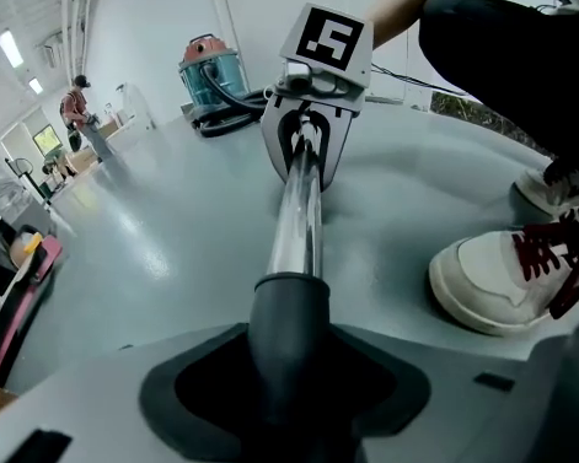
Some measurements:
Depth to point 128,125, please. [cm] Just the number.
184.5
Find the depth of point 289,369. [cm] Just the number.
6.5
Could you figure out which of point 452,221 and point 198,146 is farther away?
point 198,146
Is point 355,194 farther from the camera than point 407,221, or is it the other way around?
point 355,194
